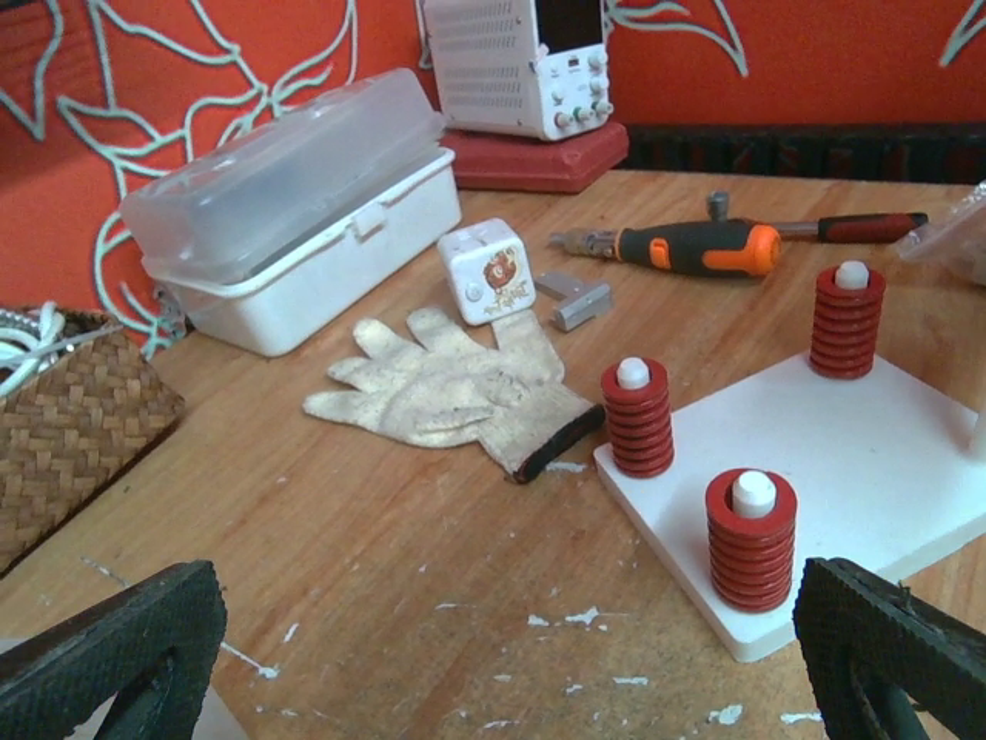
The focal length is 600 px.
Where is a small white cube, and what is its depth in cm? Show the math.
Location: (484, 255)
Endpoints: (473, 226), (503, 315)
Size in the image = sqrt((503 - 473)^2 + (315 - 226)^2) = 94 px
Actual size ≈ 7.1 cm
Distance from the camera = focal length * actual size / size in the image = 600 * 7.1 / 94 = 45.3 cm
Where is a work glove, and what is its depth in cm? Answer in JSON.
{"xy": [442, 392], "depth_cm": 39.2}
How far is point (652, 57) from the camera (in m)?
0.635
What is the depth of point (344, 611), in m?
0.287
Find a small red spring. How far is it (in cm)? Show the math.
Location: (638, 412)
Endpoints: (608, 423), (669, 415)
Size in the image = sqrt((669 - 608)^2 + (423 - 415)^2) = 62 px
Actual size ≈ 2.7 cm
Distance from the camera = focal length * actual size / size in the image = 600 * 2.7 / 62 = 26.1 cm
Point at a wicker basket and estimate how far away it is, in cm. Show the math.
Location: (83, 417)
Endpoints: (13, 393), (97, 492)
Size in the image = sqrt((97 - 13)^2 + (492 - 393)^2) = 130 px
Actual size ≈ 7.8 cm
Distance from the camera = focal length * actual size / size in the image = 600 * 7.8 / 130 = 36.0 cm
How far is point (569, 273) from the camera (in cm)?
48.8
